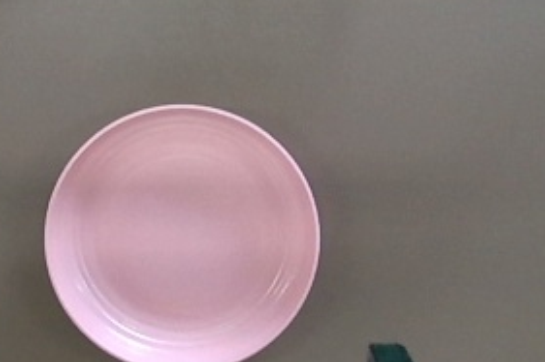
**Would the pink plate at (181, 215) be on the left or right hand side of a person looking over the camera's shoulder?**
Left.

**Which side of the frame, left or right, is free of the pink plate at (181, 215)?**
Right.

